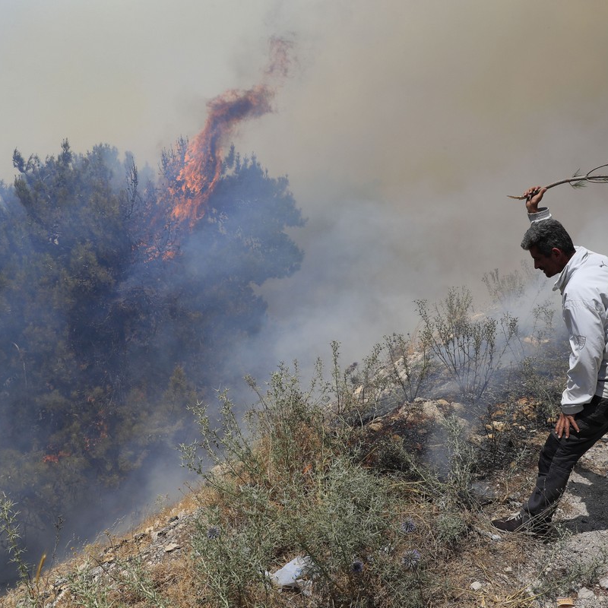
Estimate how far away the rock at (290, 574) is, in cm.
240.8
